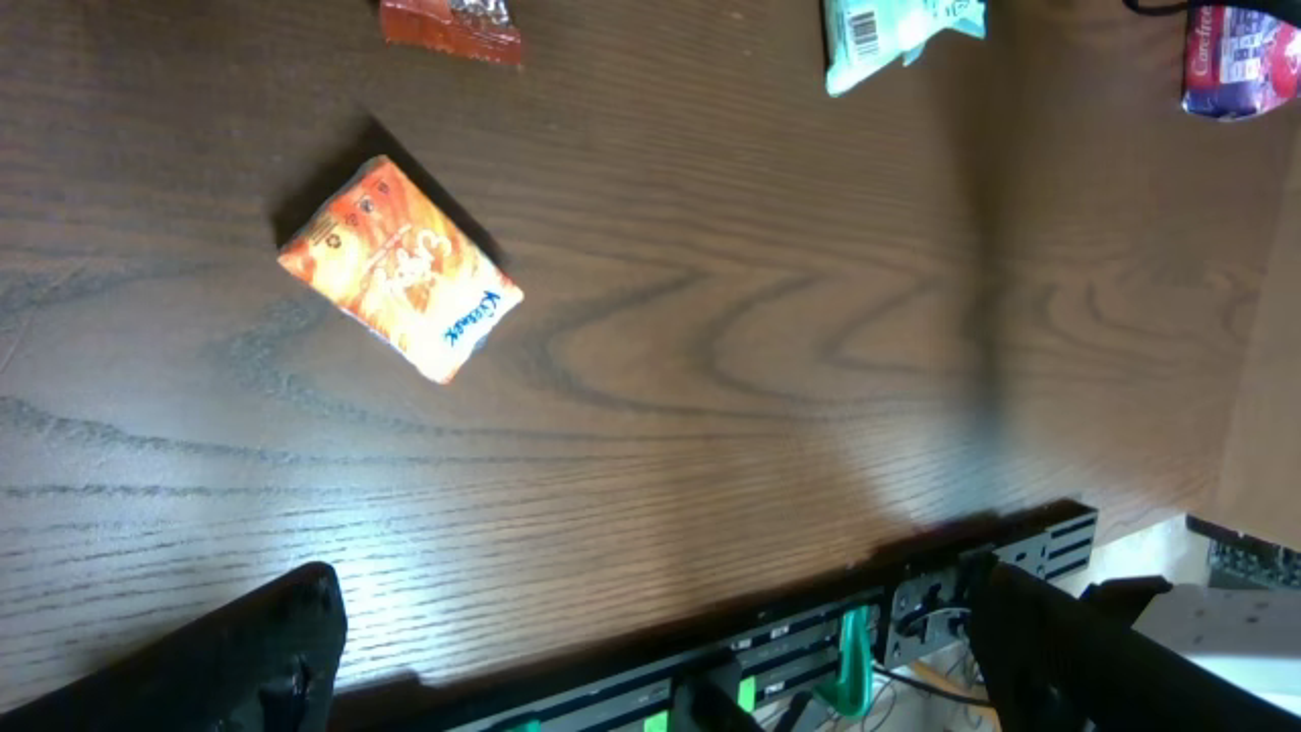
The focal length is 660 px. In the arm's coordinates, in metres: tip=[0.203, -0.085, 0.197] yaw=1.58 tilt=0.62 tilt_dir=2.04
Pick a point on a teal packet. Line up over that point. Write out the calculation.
Teal packet: at (879, 29)
Going straight down, the gripper lands at: (372, 363)
Error right in the image ≈ 0.274 m
Error up in the image ≈ 0.169 m
Image right, in the arm's axes = (cos(yaw), sin(yaw)) = (cos(1.58), sin(1.58)) = (-0.009, 1.000)
Image up, in the arm's axes = (-sin(yaw), cos(yaw)) = (-1.000, -0.009)
Move = error right × image right + error up × image up = 0.274 × (-0.009, 1.000) + 0.169 × (-1.000, -0.009) = (-0.171, 0.272) m
Target = tip + move = (0.203, -0.085) + (-0.171, 0.272) = (0.032, 0.187) m
Distance to move = √((-0.171)² + 0.272²) = 0.321 m
Lined up before moving (within 0.02 m)? 0.321 ≥ 0.02, so no
